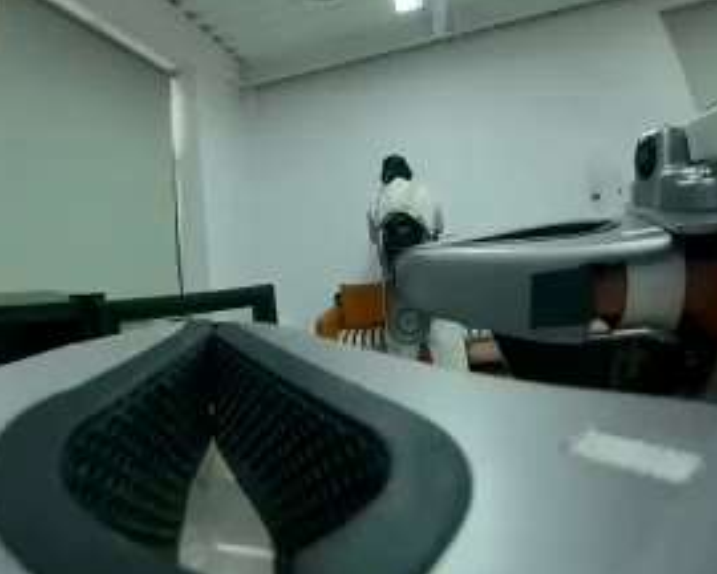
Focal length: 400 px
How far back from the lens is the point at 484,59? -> Around 311.4 centimeters
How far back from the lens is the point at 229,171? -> Around 300.0 centimeters
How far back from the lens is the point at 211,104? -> Around 270.1 centimeters
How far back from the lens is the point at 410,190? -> Around 267.1 centimeters
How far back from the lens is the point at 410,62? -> Around 315.7 centimeters
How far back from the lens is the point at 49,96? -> Around 136.1 centimeters
